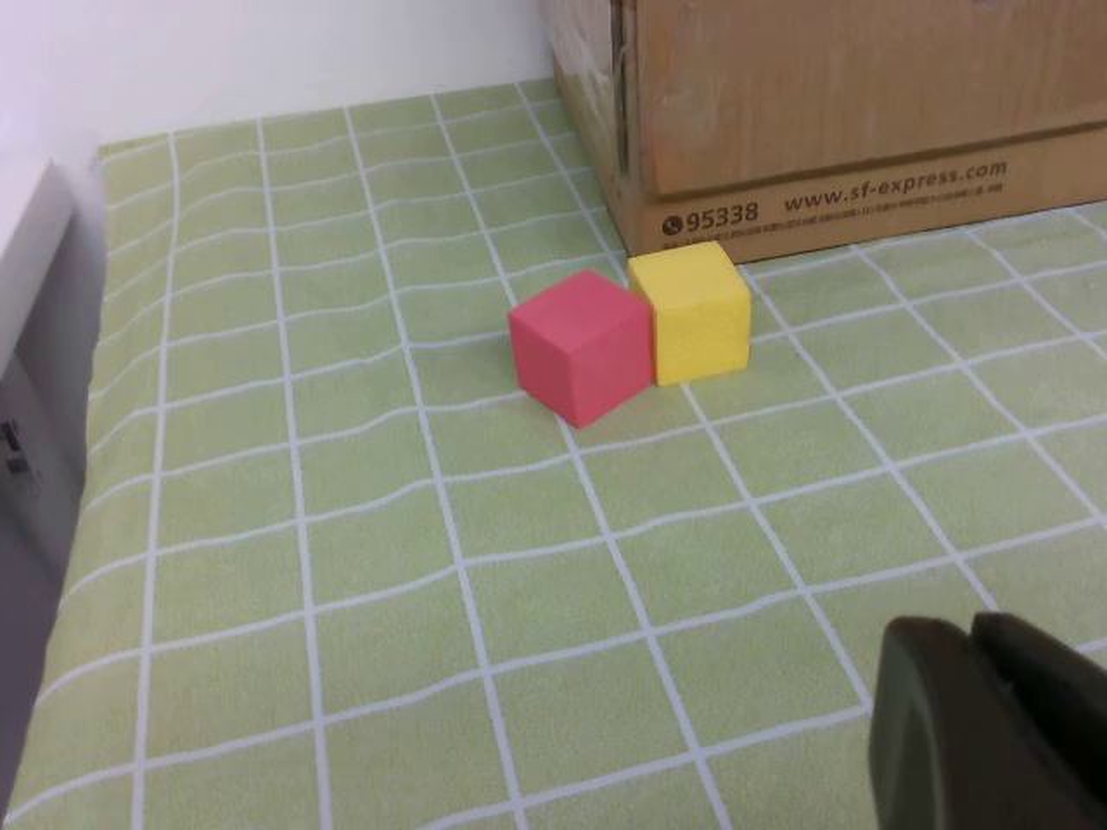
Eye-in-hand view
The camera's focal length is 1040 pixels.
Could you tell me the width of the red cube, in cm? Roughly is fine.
6 cm
